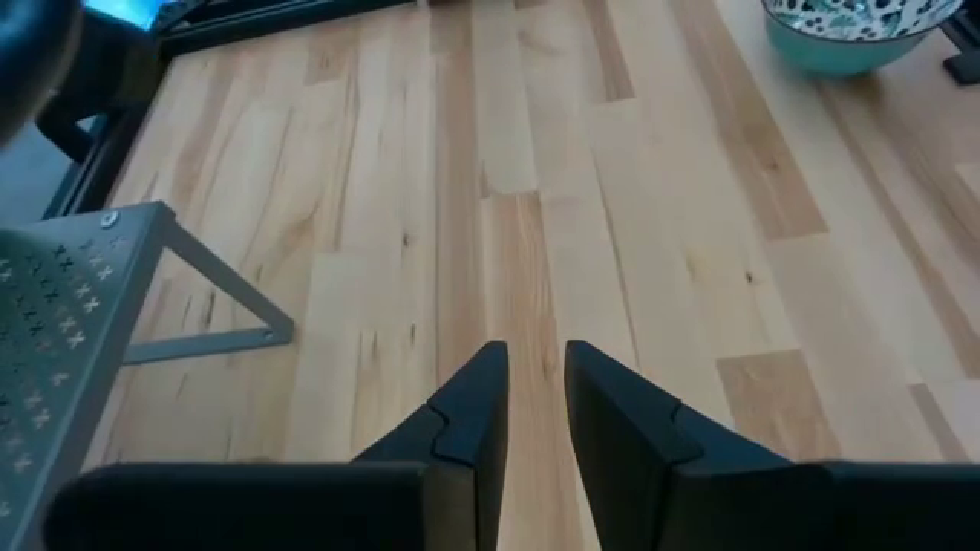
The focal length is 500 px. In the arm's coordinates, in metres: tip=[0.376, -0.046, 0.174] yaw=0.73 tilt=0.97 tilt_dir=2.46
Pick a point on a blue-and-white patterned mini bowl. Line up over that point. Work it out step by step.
Blue-and-white patterned mini bowl: at (842, 25)
Going straight down, the gripper lands at: (597, 511)
Offset right in the picture ≈ 0.228 m
Offset up in the picture ≈ 0.326 m
Picture right, in the arm's axes = (cos(yaw), sin(yaw)) = (cos(0.73), sin(0.73)) = (0.745, 0.667)
Picture up, in the arm's axes = (-sin(yaw), cos(yaw)) = (-0.667, 0.745)
Move = offset right × picture right + offset up × picture up = 0.228 × (0.745, 0.667) + 0.326 × (-0.667, 0.745) = (-0.048, 0.395) m
Target = tip + move = (0.376, -0.046) + (-0.048, 0.395) = (0.328, 0.349) m
Distance to move = √((-0.048)² + 0.395²) = 0.398 m
Lined up to begin with (within 0.02 m)? 0.398 ≥ 0.02, so no
